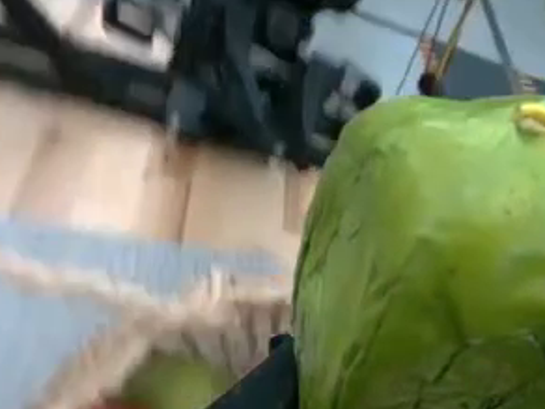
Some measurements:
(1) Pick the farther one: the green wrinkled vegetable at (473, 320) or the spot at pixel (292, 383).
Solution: The spot at pixel (292, 383).
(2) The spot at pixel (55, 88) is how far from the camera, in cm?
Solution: About 62.0 centimeters.
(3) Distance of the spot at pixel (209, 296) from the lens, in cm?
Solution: About 26.0 centimeters.
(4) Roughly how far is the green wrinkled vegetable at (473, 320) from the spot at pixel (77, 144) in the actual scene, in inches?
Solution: About 22.3 inches.
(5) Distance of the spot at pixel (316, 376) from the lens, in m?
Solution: About 0.078 meters.
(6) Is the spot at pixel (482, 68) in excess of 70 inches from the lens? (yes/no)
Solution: Yes.
